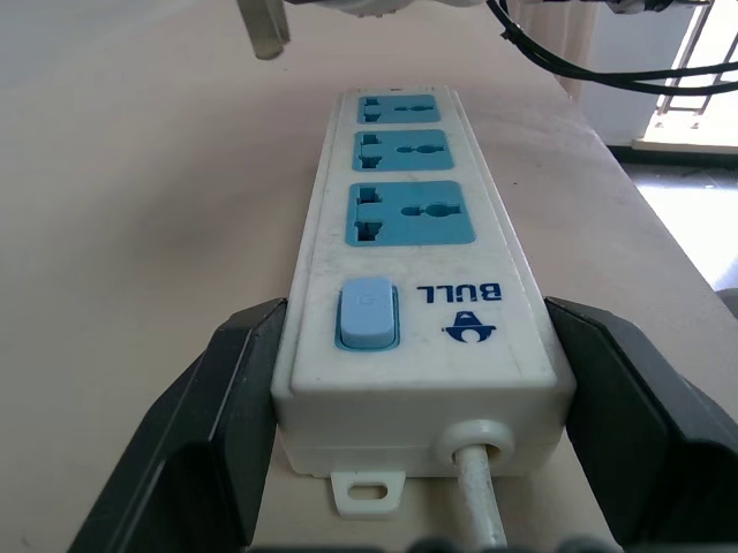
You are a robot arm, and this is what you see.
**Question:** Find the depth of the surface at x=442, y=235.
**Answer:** 11.8 centimeters

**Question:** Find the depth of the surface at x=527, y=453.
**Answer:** 9.3 centimeters

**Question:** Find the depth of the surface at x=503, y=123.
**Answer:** 27.1 centimeters

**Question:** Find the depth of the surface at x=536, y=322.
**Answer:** 9.2 centimeters

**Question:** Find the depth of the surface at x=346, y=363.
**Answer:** 8.5 centimeters

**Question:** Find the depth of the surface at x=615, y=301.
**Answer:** 15.1 centimeters

